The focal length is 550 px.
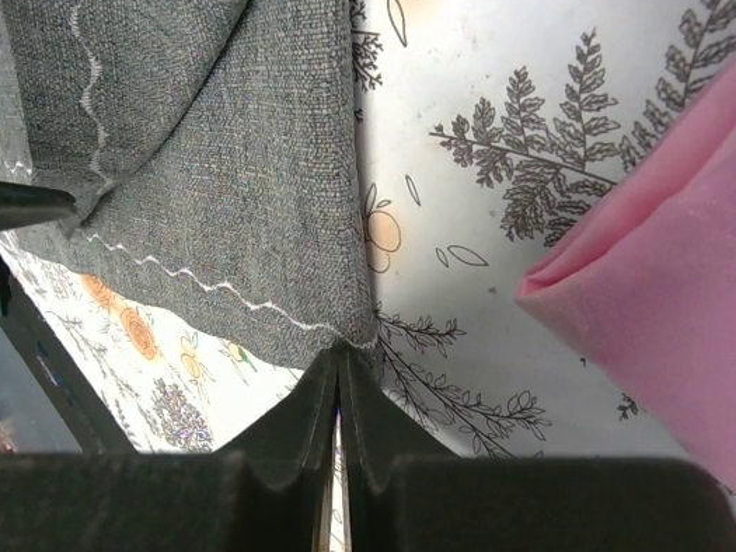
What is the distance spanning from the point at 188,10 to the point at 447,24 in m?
0.061

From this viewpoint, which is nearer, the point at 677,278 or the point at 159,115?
the point at 677,278

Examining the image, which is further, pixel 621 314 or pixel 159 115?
pixel 159 115

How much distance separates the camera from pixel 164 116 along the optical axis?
0.151 meters

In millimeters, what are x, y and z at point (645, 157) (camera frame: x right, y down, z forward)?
(39, -17, 79)

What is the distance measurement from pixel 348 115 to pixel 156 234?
0.106m

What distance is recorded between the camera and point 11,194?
0.128 meters

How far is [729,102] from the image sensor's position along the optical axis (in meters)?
0.067

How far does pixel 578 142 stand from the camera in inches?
3.64

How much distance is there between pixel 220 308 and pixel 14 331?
1.144 ft

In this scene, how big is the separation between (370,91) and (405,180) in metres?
0.020

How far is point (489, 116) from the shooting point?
0.331 feet

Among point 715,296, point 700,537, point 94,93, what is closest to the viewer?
point 700,537

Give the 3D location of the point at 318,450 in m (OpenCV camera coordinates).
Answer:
(-0.007, 0.026, 0.080)

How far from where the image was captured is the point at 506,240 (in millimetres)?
108

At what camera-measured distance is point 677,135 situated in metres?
0.073

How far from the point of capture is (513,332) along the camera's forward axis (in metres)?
0.115

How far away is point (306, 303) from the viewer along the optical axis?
5.80 inches

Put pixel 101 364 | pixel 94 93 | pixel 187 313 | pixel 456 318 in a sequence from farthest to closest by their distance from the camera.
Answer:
pixel 101 364, pixel 187 313, pixel 94 93, pixel 456 318

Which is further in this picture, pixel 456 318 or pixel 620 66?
pixel 456 318

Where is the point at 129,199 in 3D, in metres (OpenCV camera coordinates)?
(-0.087, -0.028, 0.197)

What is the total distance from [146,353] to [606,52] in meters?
0.233

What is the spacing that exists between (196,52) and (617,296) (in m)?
0.108
